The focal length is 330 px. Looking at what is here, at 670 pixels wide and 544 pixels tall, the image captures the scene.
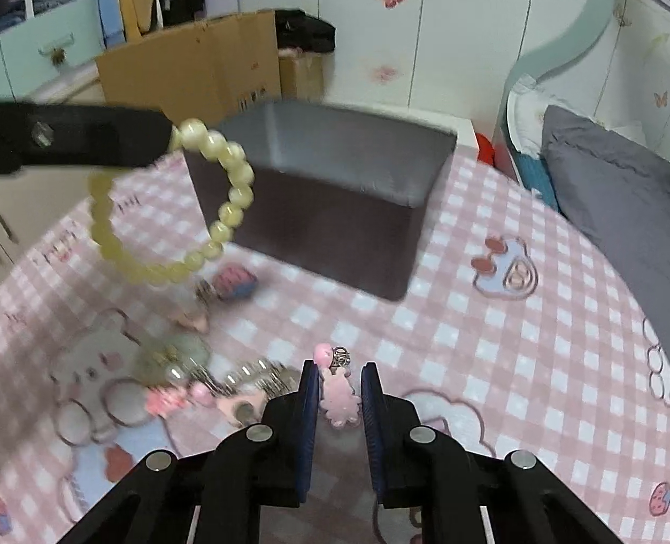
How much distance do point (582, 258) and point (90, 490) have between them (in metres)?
0.35

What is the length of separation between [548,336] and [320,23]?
1172 millimetres

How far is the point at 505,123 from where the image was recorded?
3.402ft

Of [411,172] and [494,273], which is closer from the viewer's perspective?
[411,172]

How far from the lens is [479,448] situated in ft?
0.40

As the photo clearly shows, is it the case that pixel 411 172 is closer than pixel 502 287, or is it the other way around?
pixel 411 172

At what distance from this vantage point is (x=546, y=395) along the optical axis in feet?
0.45

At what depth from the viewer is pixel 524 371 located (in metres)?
0.15

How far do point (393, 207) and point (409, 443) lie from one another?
0.307 feet

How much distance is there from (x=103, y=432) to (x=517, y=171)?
1103mm

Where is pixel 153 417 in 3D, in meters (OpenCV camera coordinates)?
(-0.088, 0.069, 0.131)

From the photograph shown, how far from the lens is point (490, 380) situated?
14.5cm

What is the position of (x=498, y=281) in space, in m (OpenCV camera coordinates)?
(0.102, 0.005, 0.188)

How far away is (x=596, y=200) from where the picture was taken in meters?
0.62

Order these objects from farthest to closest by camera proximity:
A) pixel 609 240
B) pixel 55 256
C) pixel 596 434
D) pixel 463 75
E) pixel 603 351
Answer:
pixel 463 75 > pixel 609 240 > pixel 55 256 > pixel 603 351 > pixel 596 434

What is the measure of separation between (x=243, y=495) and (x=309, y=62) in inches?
49.29

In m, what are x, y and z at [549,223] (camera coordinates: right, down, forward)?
(0.178, -0.043, 0.232)

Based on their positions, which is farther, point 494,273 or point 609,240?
point 609,240

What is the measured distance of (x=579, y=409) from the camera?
0.13m

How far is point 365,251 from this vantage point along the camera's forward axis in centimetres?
16.0

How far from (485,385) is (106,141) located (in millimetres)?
179

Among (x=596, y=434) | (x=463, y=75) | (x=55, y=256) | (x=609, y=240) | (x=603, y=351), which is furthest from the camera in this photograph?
(x=463, y=75)

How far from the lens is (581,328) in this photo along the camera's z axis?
0.537ft
